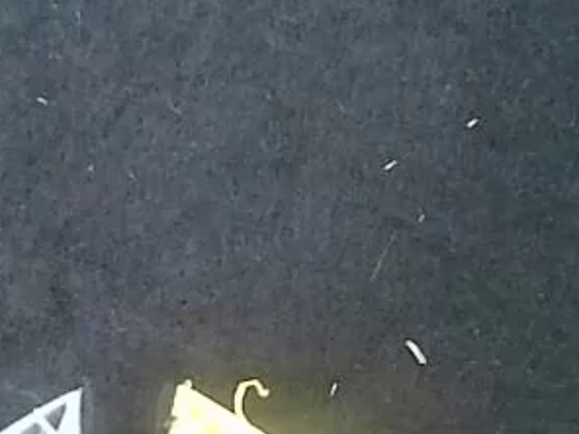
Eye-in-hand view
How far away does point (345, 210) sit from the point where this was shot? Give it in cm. approx. 14.1 centimetres
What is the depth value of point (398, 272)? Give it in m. approx. 0.139 metres
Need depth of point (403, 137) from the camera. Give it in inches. approx. 5.7 inches
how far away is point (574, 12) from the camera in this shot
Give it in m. approx. 0.157 metres
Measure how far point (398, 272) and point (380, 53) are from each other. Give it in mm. approx. 36 millimetres
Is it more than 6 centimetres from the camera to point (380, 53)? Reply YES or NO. YES
